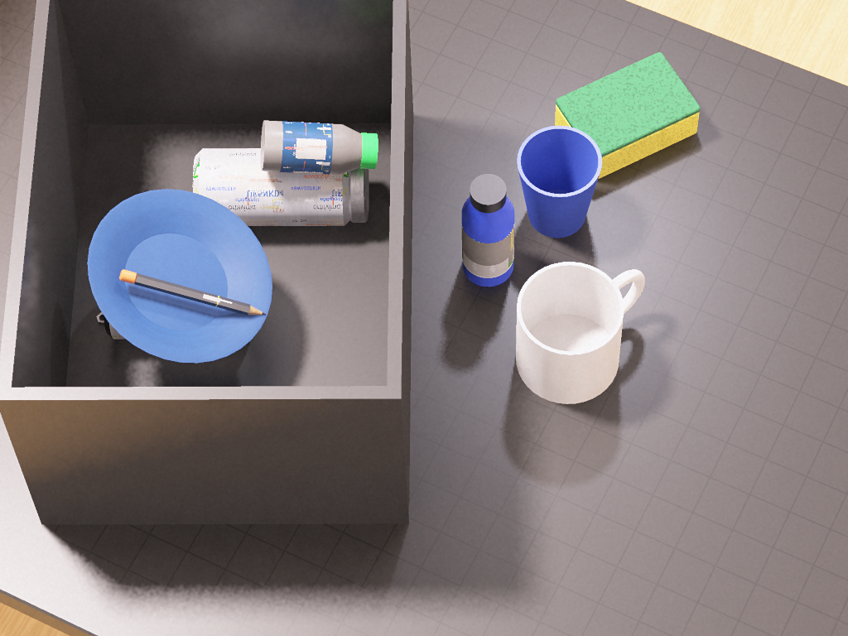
I'm about to grab the bottle at (315, 148). How wide is it?
1. 0.09 meters
2. 0.19 meters
3. 0.04 meters
3. 0.04 meters
What is the true 3D distance from the sponge at (632, 112) to the bottle at (315, 148)?
1. 0.58 meters
2. 0.15 meters
3. 0.29 meters
4. 0.07 meters
3. 0.29 meters
What is the longest measurement of the bottle at (315, 148)?
1. 0.20 meters
2. 0.84 meters
3. 0.41 meters
4. 0.10 meters
4. 0.10 meters
